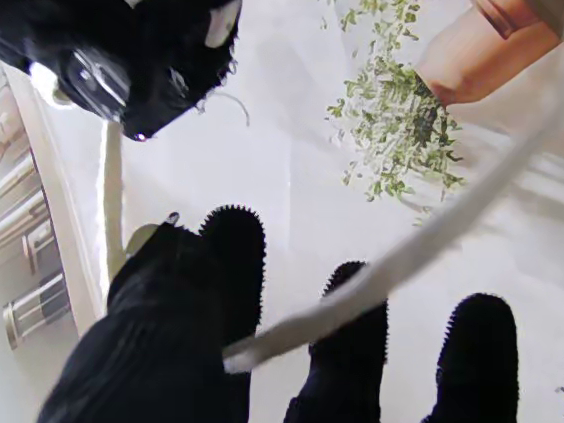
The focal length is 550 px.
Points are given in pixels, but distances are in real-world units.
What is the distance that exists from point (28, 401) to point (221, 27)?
2.066 ft

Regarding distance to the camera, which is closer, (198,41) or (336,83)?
(198,41)

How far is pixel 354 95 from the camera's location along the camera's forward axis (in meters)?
0.53

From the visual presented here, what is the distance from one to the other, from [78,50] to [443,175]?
0.40 meters

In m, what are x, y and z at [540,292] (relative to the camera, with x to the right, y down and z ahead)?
(0.198, 0.062, 0.409)

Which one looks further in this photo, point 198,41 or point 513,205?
point 513,205

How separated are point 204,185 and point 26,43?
0.49m

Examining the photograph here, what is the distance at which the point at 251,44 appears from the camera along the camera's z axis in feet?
1.99

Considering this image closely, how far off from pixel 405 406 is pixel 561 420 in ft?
0.38

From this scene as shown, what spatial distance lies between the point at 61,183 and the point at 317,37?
366 mm

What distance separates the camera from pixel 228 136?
592 millimetres

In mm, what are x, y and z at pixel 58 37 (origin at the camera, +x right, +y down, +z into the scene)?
(-44, -34, 109)

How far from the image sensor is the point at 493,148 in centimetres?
45.2

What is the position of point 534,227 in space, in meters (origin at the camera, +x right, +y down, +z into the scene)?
(0.199, 0.013, 0.423)

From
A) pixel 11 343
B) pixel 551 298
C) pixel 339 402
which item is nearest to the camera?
pixel 339 402

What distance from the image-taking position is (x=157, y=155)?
25.06 inches

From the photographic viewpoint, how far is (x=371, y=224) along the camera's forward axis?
49.5 cm

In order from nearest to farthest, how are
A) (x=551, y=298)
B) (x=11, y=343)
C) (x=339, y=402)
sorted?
(x=339, y=402) → (x=551, y=298) → (x=11, y=343)

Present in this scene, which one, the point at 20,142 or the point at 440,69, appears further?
the point at 20,142

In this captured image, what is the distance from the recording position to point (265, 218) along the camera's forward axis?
55.3cm

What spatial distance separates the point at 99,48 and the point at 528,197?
0.40 metres

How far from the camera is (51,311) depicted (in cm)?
65.4

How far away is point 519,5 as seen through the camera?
467 mm
